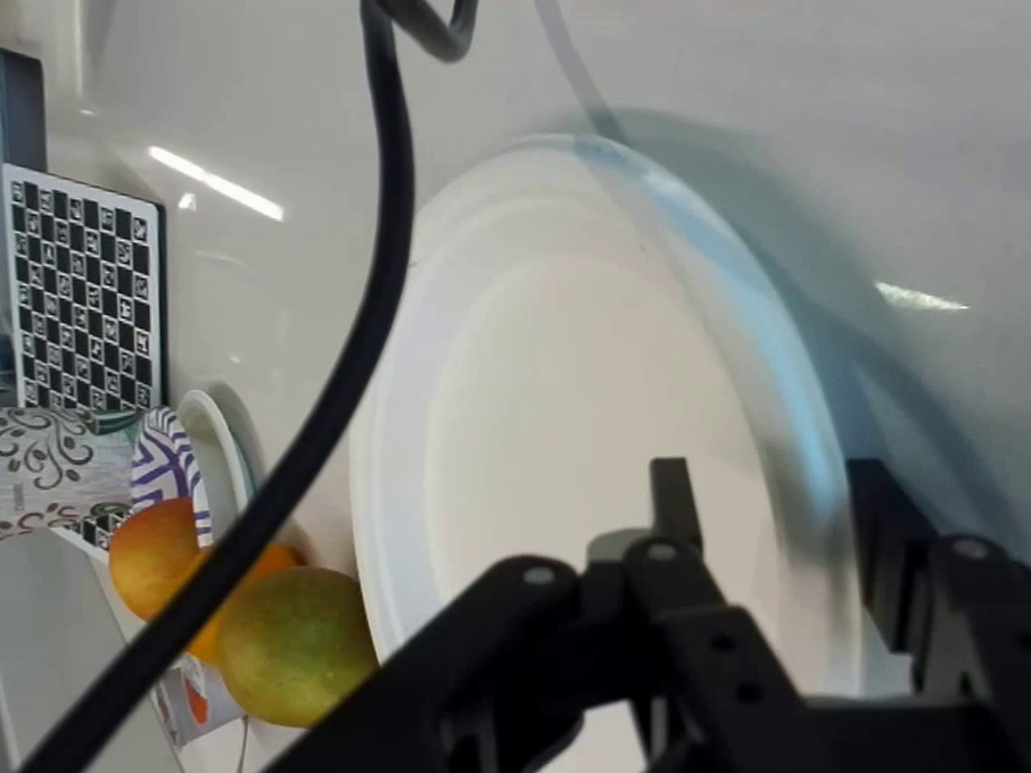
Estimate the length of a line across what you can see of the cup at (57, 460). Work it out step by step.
Actual size ≈ 7.5 cm
Edges: (55, 527), (59, 409)
Size in the image = √((59 − 55)² + (527 − 409)²) = 118 px
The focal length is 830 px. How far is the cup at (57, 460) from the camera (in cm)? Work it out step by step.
Distance = focal length × actual size ÷ size in the image = 830 × 7.5 ÷ 118 = 52.8 cm
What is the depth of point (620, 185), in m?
0.190
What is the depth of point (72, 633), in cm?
77.8
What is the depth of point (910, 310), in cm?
16.4
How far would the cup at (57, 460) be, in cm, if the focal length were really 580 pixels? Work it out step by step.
Distance = focal length × actual size ÷ size in the image = 580 × 7.5 ÷ 118 = 36.9 cm
